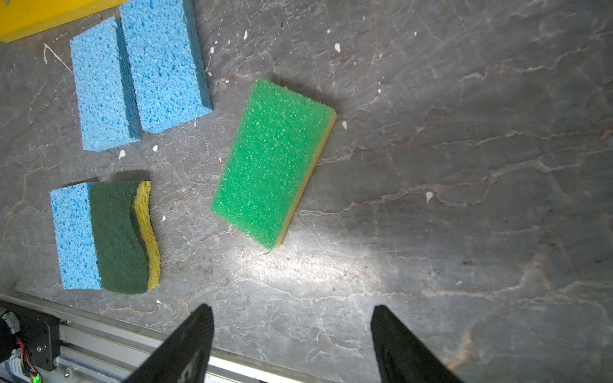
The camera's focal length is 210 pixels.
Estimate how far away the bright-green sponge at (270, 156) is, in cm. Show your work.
Real size: about 11.3 cm
Endpoints: (239, 229), (298, 93)
Size in the image = sqrt((298 - 239)^2 + (229 - 93)^2) = 148 px
Distance from the camera = focal length * real size / size in the image = 210 * 11.3 / 148 = 16.0 cm
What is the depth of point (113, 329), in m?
0.271
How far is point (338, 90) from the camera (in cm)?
17.0
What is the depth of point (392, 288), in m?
0.166
